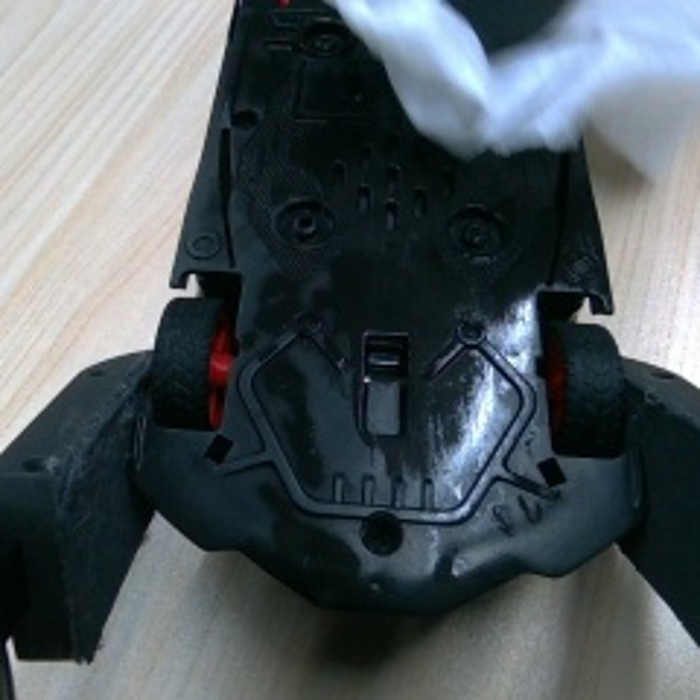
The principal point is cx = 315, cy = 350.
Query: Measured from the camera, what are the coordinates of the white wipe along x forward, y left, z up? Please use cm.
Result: 10.3, -5.0, 4.6
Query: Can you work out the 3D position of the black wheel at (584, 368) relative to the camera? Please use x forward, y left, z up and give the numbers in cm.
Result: 7.9, -3.4, -0.2
